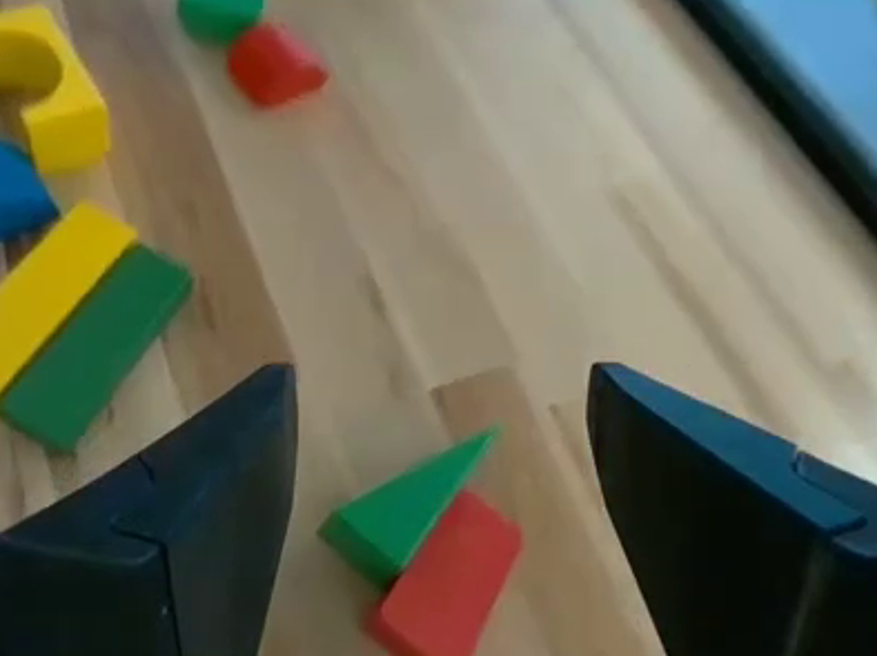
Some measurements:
By how much should the gripper move forward to bring its tips level with the green wedge?
Options: 0.041 metres | 0.086 metres
Answer: 0.086 metres
Measure how far the red block is from the gripper's fingertips.
Options: 0.265 metres | 0.136 metres
Answer: 0.136 metres
In the wrist view, how should the gripper be shifted to sit in line with the green wedge?
Options: left 0.002 metres; up 0.088 metres | left 0.002 metres; down 0.088 metres
Answer: left 0.002 metres; down 0.088 metres
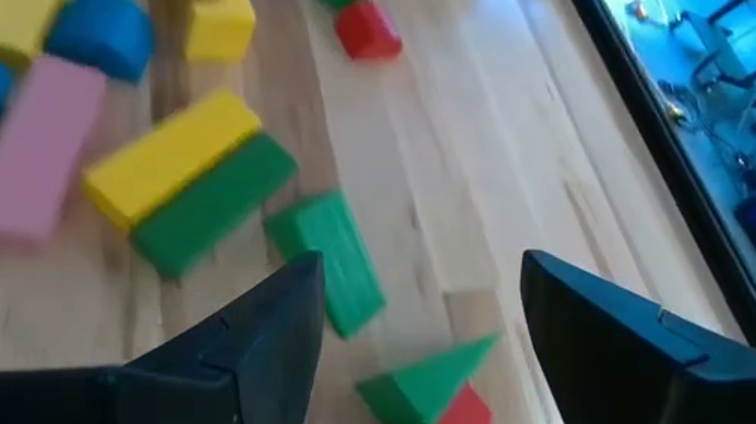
By how much should the gripper move forward to bring its tips level with the pink bar?
Options: 0.048 metres | 0.070 metres
Answer: 0.070 metres
In the wrist view, how should the gripper be shifted to sit in line with the pink bar?
Options: left 0.136 metres; up 0.008 metres | right 0.136 metres; up 0.008 metres
Answer: left 0.136 metres; up 0.008 metres
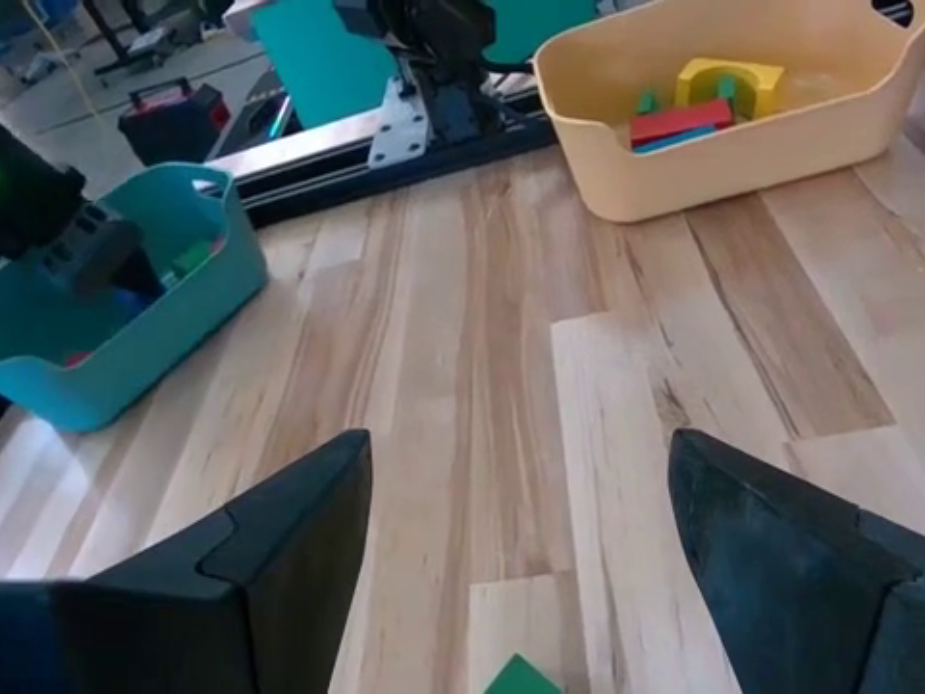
By how much should the gripper move forward to bring its tips level with the yellow bin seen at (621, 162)?
Options: 0.564 metres | 0.264 metres
Answer: 0.264 metres
In the wrist view, how should the gripper be shifted to sit in line with the yellow bin?
Options: left 0.073 metres; up 0.036 metres | left 0.073 metres; down 0.036 metres | right 0.073 metres; up 0.036 metres | right 0.073 metres; down 0.036 metres
Answer: right 0.073 metres; up 0.036 metres
